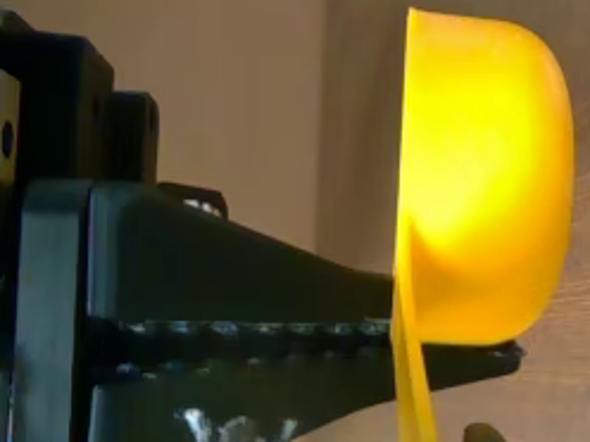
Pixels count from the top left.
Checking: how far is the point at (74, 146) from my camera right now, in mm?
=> 139 mm.
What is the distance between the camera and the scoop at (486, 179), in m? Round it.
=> 0.11 m.
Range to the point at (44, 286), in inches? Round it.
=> 4 in.
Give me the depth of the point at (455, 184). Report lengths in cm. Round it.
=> 10 cm.
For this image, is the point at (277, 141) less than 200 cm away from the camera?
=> Yep.
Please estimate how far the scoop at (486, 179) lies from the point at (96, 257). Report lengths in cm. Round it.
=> 6 cm.
